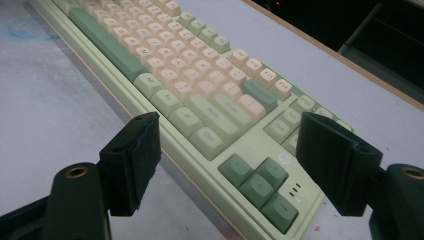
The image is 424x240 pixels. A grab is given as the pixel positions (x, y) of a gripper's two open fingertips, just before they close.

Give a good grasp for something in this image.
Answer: [[240, 82], [274, 67]]

